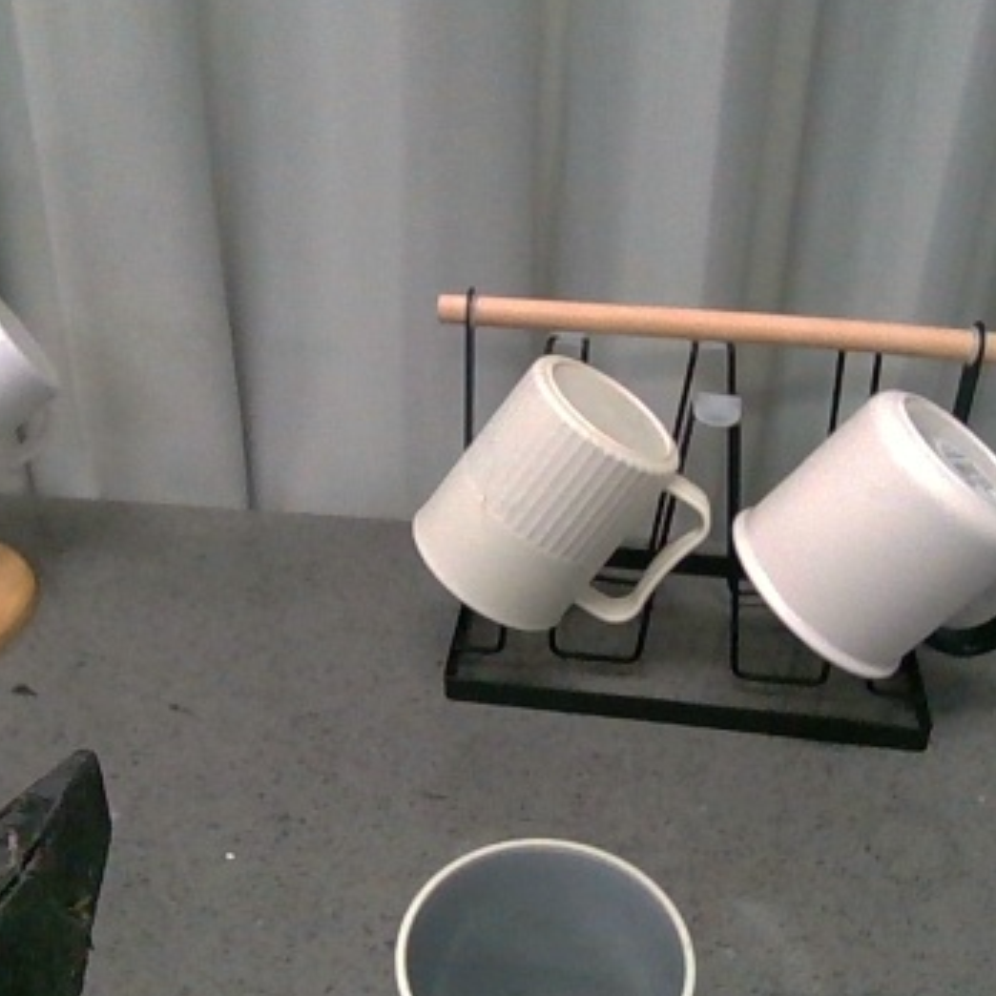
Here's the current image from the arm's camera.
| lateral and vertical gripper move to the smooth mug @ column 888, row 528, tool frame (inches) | right 6.2 / down 5.9 |
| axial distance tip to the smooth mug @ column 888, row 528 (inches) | 12.0 |
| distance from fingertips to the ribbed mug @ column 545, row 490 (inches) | 14.6 |
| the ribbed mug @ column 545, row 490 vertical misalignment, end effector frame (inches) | down 6.0 |
